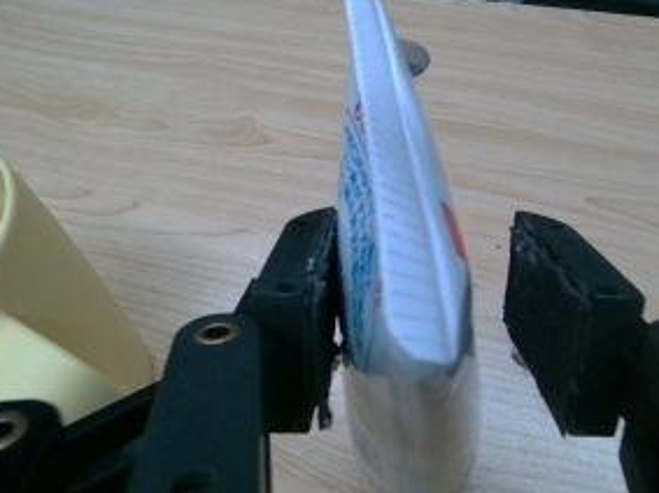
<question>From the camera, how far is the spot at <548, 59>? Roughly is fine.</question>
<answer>297 mm from the camera.</answer>
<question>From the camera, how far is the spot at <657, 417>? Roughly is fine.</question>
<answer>62 mm from the camera.</answer>
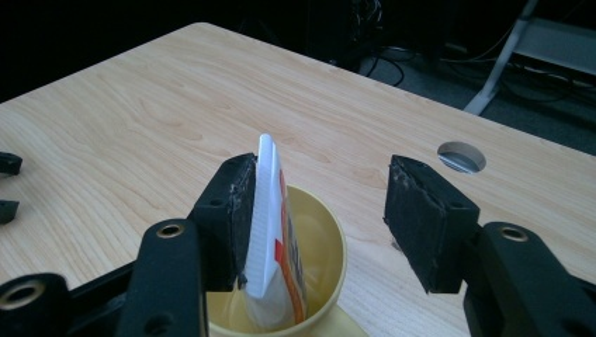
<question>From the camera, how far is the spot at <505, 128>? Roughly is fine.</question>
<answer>362 mm from the camera.</answer>
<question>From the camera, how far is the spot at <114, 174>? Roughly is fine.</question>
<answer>328 mm from the camera.</answer>
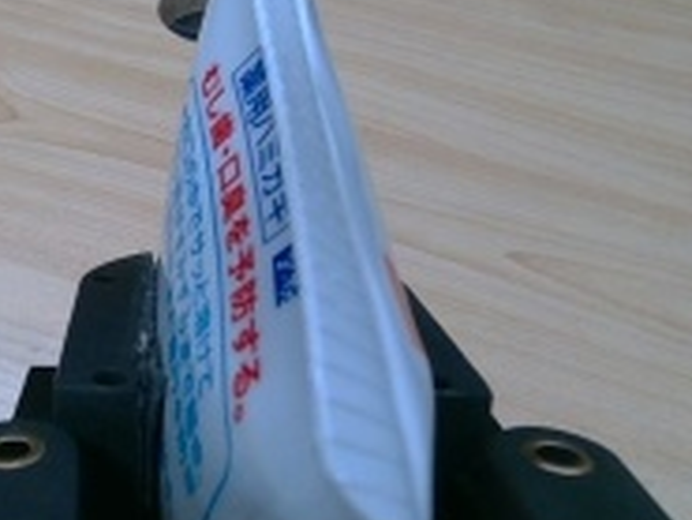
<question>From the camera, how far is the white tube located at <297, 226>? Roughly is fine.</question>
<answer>72 mm from the camera.</answer>
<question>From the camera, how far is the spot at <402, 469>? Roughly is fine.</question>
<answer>63 mm from the camera.</answer>
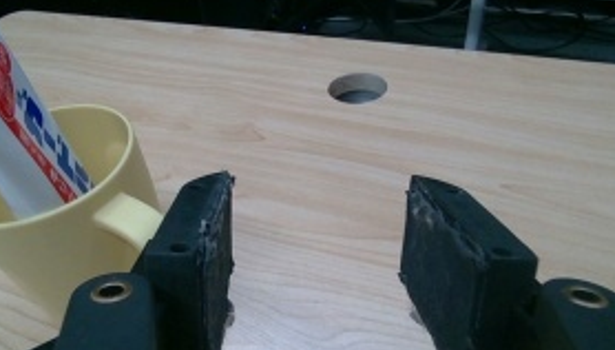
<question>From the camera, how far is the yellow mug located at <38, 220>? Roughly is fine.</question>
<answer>175 mm from the camera.</answer>
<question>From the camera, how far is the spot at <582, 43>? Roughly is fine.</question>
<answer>1677 mm from the camera.</answer>
